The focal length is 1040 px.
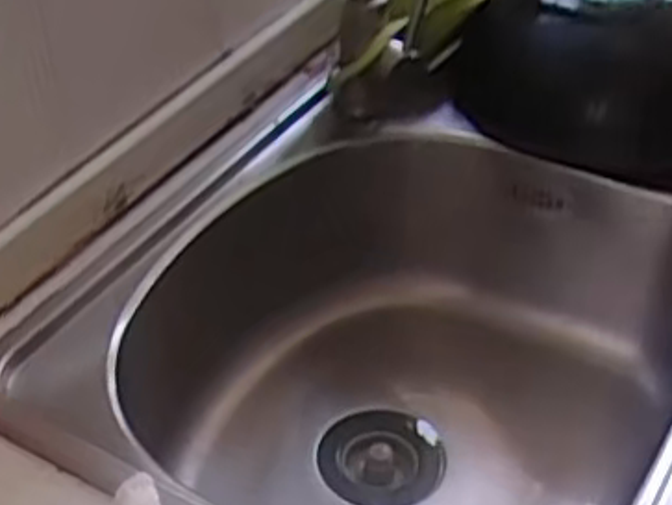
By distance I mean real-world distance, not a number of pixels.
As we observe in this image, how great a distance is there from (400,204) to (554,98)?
169mm

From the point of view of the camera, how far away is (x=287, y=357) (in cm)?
99.6

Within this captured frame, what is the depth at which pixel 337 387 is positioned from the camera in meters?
1.006

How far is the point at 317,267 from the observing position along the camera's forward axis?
102.7cm

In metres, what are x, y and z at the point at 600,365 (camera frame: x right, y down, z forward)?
(0.237, 0.102, 0.949)

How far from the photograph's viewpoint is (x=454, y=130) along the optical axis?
3.091 ft

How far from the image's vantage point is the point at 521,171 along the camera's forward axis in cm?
92.4

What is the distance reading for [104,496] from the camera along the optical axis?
2.008ft

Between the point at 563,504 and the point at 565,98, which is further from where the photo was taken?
the point at 565,98

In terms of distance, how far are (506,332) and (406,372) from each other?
10.3 centimetres

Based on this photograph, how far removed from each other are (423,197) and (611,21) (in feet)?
0.724

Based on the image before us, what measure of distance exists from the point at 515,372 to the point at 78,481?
18.38 inches

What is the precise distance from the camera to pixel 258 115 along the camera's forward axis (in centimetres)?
97.3

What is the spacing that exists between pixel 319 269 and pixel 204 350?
0.154 meters

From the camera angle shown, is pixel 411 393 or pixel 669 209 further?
pixel 411 393

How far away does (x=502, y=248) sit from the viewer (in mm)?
973

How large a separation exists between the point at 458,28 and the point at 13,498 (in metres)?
0.615

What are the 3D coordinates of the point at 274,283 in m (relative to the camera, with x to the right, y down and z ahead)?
(-0.062, 0.032, 1.046)

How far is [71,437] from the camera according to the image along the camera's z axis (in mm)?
657

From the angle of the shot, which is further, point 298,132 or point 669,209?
point 298,132

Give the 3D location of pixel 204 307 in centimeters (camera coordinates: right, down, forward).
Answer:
(-13.4, 5.6, 105.1)
